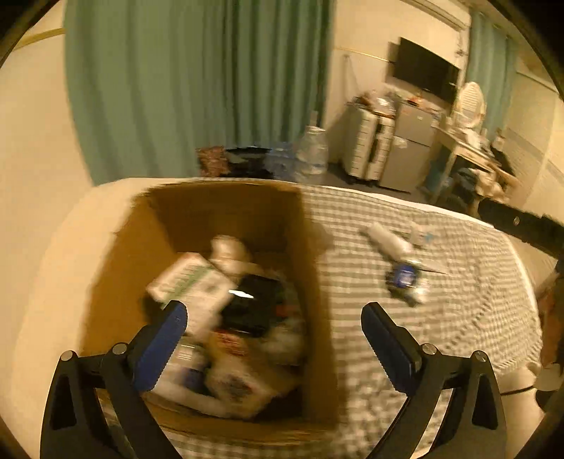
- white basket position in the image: white basket not found
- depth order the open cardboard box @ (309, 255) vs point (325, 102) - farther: point (325, 102)
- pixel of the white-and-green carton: (192, 282)
